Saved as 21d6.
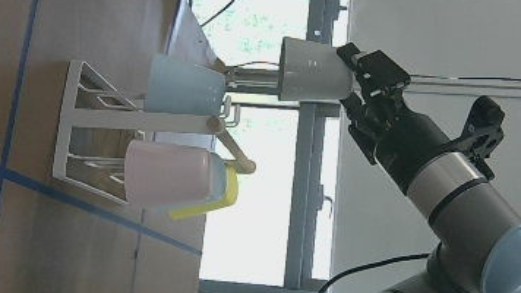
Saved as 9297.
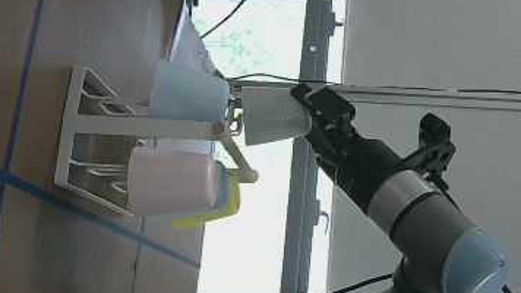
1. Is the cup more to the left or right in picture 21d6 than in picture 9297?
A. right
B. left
B.
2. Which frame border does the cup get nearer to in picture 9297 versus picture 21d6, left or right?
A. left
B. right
B.
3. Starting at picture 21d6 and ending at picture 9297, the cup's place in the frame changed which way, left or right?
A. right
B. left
A.
